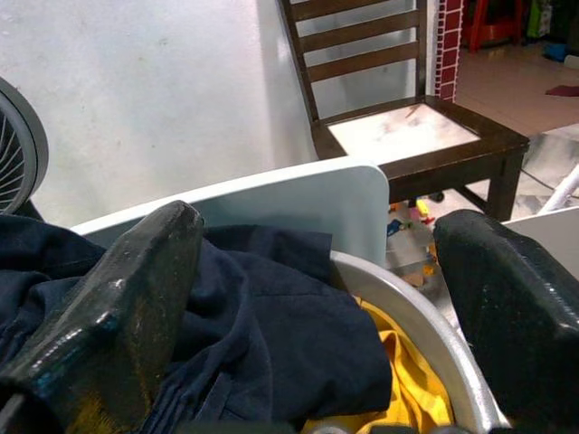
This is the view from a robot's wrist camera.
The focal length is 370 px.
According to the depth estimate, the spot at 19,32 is 0.886 m from the camera.
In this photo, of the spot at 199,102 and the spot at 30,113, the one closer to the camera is the spot at 30,113.
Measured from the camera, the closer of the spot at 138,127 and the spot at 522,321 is the spot at 522,321.
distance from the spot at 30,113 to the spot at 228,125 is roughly 0.602 m
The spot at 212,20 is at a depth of 0.946 m.
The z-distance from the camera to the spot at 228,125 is 1.103 m.
